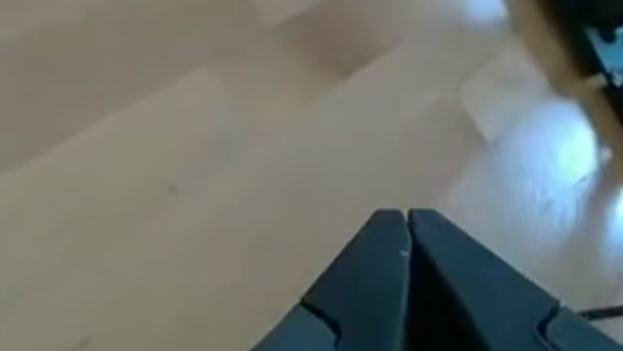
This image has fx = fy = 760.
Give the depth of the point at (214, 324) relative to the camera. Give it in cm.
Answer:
34.8
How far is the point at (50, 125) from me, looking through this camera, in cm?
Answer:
32.2
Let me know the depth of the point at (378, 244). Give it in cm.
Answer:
9.2
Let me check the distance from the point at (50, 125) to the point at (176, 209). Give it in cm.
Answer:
6.8
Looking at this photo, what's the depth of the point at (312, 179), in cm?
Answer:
40.9
